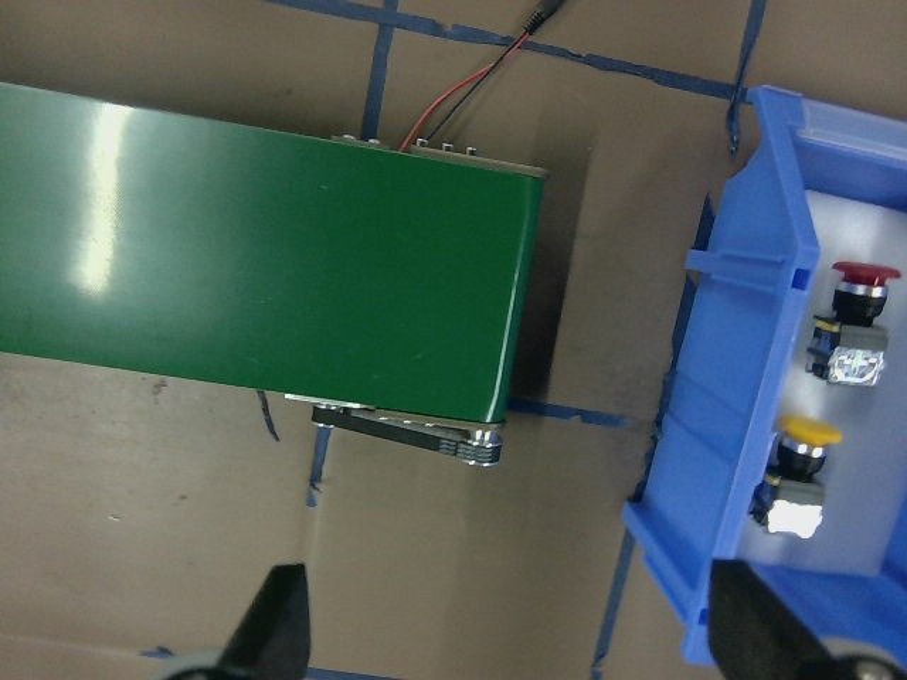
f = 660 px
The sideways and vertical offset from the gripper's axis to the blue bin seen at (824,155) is 20.6 cm to the right and 14.1 cm up.
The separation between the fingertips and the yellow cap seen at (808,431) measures 35.9 cm.
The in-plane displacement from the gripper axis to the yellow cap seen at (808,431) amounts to 22.3 cm to the right and 3.4 cm down.
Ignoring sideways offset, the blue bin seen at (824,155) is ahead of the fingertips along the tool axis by 24.9 cm.
